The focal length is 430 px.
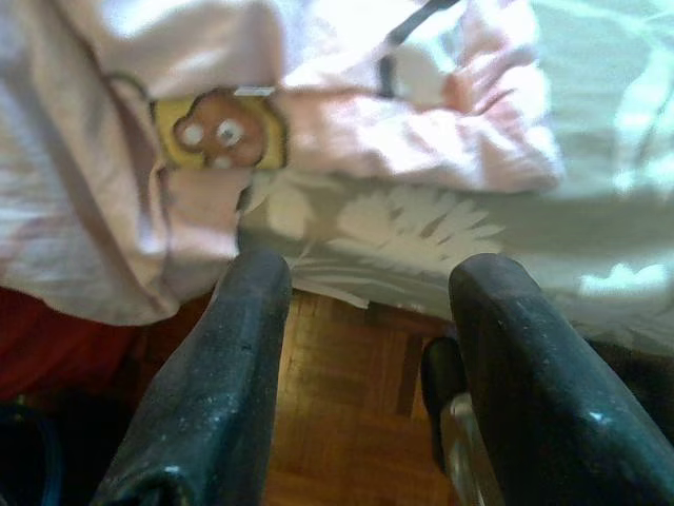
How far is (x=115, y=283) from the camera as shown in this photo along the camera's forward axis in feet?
0.991

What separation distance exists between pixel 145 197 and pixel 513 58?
0.229 metres

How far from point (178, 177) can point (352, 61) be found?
125mm

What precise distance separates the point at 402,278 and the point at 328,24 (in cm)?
16.8

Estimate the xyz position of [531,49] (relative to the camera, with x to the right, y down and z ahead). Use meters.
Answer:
(0.109, -0.113, 0.235)

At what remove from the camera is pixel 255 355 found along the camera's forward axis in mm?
63

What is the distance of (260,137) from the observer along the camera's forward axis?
0.251 meters

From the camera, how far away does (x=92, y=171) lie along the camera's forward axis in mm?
250

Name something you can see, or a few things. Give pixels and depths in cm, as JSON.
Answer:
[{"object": "wooden floor", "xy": [337, 401], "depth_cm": 71.8}]

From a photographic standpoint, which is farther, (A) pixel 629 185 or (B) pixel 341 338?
(B) pixel 341 338

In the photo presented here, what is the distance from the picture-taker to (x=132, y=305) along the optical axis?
0.329 metres

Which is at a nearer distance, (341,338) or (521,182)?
(521,182)

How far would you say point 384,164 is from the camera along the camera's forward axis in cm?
23.6

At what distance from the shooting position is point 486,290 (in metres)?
0.084

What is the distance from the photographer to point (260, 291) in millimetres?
78

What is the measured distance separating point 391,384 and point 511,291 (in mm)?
663

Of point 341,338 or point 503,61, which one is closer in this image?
point 503,61

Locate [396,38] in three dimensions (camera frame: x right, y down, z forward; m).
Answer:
(0.034, -0.116, 0.230)
